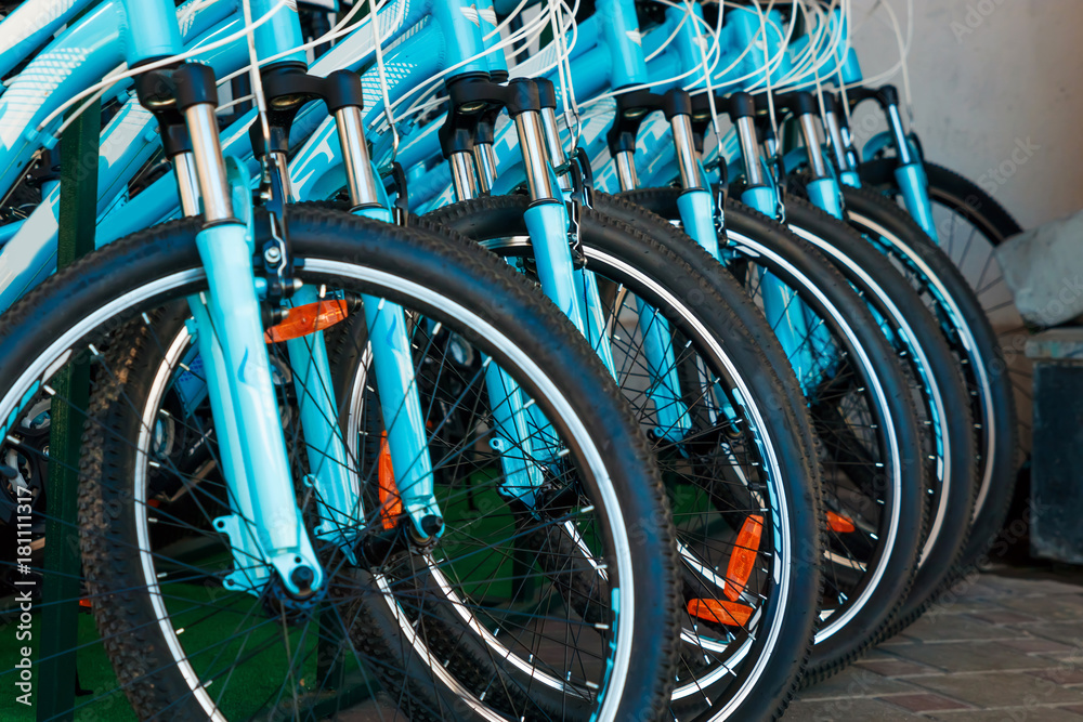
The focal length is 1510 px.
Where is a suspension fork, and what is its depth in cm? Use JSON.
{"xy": [236, 353], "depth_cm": 130.0}
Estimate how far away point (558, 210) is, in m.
1.570
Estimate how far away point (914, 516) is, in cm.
189.7
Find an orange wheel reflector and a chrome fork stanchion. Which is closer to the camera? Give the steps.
Orange wheel reflector: pixel (388, 487), depth ≈ 152.0 cm
Chrome fork stanchion: pixel (209, 161), depth ≈ 130.8 cm
Depths: 130.8 < 152.0
Closer: chrome fork stanchion
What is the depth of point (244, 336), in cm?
129.8
